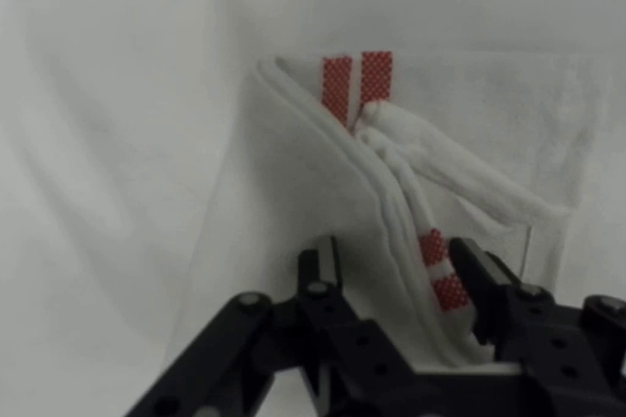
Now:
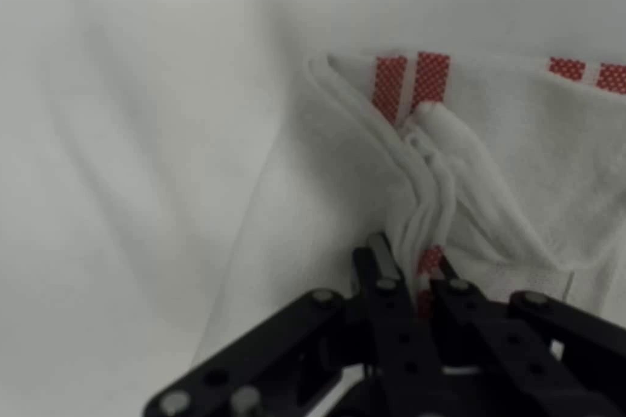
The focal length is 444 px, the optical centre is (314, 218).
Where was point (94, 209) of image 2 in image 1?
out of view
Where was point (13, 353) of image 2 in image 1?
out of view
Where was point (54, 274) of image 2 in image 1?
out of view
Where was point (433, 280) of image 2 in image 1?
on the gripper
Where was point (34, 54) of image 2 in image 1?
out of view
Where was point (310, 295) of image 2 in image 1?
on the gripper
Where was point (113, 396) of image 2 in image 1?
out of view
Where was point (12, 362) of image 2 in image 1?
out of view
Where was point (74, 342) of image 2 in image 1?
out of view
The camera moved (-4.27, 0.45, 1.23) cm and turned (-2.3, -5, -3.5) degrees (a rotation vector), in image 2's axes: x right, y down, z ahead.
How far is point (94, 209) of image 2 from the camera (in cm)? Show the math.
Same point in image 1: out of view, so can't triangulate
Depth ≈ 20.0 cm
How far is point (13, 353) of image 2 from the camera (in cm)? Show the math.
Same point in image 1: out of view, so can't triangulate
Depth ≈ 24.4 cm
